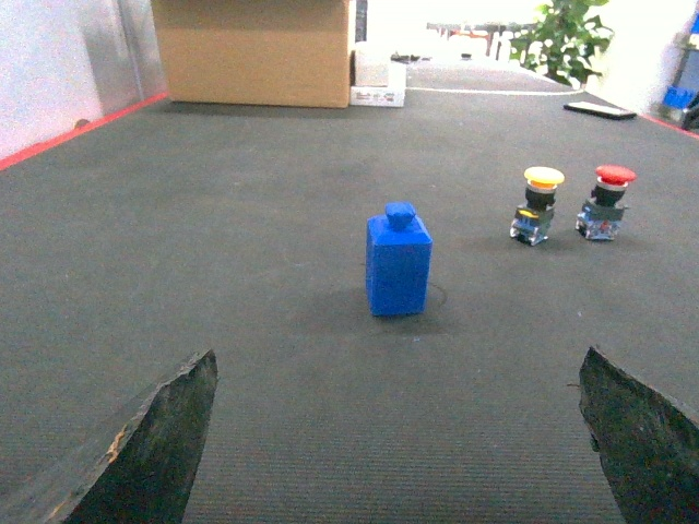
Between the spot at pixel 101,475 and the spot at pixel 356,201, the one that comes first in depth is the spot at pixel 101,475.
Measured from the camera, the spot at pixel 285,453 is 26.5 cm away.
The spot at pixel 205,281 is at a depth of 41.8 cm.
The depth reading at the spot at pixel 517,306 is 39.3 cm.
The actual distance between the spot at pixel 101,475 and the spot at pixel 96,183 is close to 68.4 cm.
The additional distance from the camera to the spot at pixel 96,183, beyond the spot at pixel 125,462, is 56.6 cm.
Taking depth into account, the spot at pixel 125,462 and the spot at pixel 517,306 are 37.1 cm apart.
